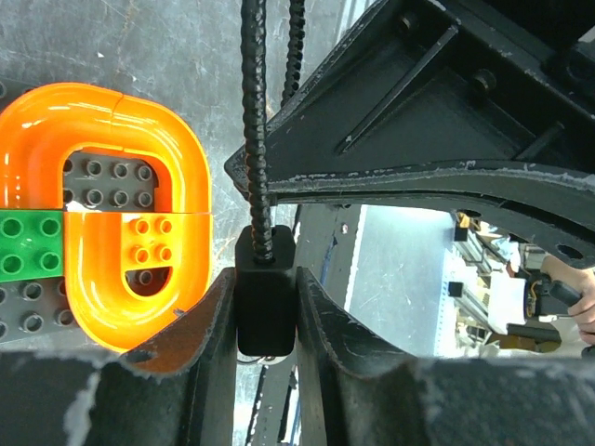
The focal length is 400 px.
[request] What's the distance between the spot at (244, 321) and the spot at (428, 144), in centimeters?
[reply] 7.6 cm.
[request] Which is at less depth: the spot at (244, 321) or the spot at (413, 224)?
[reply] The spot at (244, 321).
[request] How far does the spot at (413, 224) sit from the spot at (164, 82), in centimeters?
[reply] 46.9 cm.
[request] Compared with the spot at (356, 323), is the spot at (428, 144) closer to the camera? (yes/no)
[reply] No.
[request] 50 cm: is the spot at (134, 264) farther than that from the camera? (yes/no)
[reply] No.
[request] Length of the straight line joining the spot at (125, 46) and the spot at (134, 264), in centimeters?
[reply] 13.6 cm.
